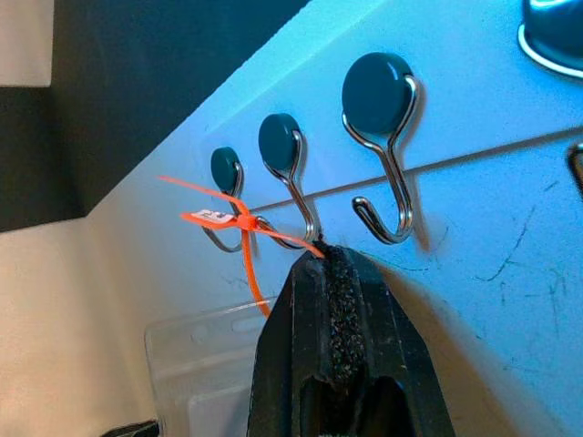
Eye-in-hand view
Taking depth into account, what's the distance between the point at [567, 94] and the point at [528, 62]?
0.9 centimeters.

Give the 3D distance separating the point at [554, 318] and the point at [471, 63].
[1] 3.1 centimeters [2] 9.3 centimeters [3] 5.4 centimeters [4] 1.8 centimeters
3

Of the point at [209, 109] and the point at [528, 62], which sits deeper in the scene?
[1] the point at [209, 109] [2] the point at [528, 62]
1

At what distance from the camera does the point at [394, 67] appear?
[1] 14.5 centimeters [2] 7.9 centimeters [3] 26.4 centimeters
2

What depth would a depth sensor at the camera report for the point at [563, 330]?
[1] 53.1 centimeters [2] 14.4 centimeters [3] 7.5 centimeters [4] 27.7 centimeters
3

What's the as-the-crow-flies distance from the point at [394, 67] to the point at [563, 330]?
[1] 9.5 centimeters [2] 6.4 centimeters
2

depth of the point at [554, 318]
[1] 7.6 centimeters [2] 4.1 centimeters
1

